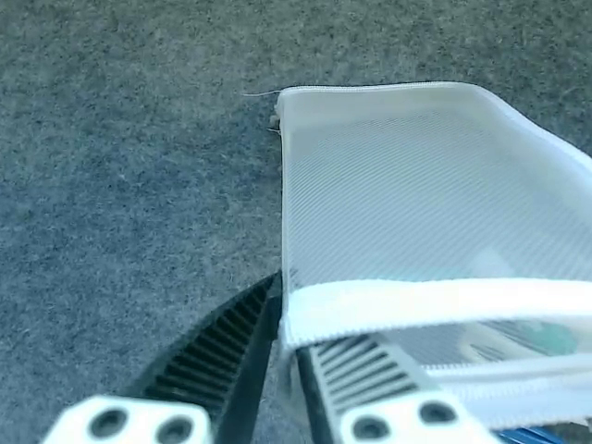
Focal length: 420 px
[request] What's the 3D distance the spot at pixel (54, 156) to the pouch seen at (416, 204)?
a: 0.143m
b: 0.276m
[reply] b
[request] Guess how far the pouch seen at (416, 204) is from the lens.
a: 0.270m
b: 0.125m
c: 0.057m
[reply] a
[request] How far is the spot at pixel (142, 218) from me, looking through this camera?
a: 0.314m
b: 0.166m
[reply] a
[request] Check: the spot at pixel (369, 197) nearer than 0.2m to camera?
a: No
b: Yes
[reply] a
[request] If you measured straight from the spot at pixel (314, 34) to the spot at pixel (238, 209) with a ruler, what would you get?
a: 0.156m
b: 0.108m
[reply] a
